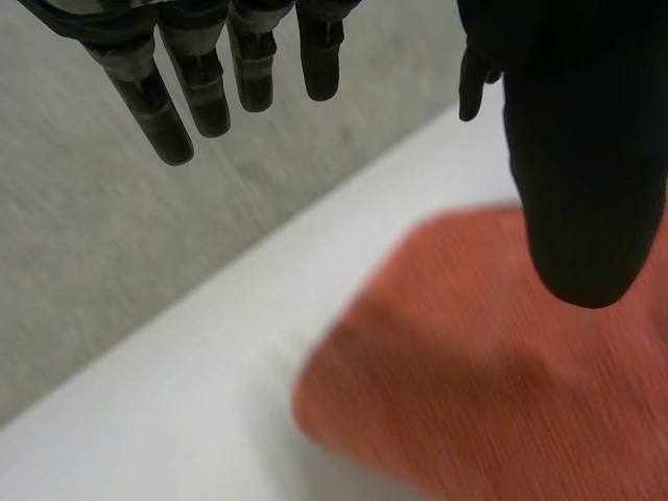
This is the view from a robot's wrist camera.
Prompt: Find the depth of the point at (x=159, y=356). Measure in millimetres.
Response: Somewhere near 482 mm.

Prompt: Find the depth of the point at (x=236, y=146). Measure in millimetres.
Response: Somewhere near 648 mm.

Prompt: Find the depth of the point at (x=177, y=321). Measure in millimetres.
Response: Somewhere near 554 mm.

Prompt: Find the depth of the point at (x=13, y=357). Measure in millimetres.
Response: Somewhere near 551 mm.

